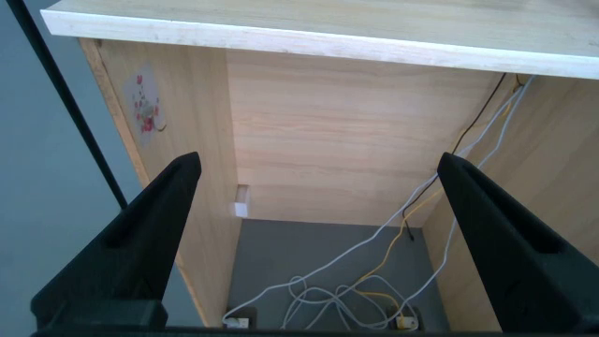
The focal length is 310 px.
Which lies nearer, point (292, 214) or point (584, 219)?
point (584, 219)

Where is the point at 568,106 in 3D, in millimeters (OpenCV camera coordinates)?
(556, -150, 642)

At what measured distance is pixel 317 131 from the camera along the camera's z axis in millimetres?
881

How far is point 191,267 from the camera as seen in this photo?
0.559 metres

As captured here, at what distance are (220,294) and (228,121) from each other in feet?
1.537

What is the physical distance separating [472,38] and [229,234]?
2.681 feet

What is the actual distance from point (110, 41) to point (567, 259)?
1.133ft

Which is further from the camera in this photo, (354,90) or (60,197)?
(60,197)

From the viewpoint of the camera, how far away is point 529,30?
25.7 centimetres

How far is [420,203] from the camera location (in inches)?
43.22

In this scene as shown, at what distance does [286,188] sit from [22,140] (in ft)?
3.462

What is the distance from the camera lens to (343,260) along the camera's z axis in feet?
3.627

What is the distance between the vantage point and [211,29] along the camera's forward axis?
0.234 metres

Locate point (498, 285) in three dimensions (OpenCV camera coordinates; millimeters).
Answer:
(60, 33, 94)

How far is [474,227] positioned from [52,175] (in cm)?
145.5

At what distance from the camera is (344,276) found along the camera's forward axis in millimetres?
1074

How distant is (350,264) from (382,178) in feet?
1.080

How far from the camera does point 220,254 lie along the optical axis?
0.803 m

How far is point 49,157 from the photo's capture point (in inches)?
46.12

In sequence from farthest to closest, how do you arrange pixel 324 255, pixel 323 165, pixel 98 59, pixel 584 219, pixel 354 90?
pixel 324 255
pixel 323 165
pixel 354 90
pixel 584 219
pixel 98 59

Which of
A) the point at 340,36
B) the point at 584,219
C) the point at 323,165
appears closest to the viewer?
the point at 340,36

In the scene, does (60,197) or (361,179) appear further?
(60,197)

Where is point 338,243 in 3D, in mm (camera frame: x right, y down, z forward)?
(137, 246, 1143)
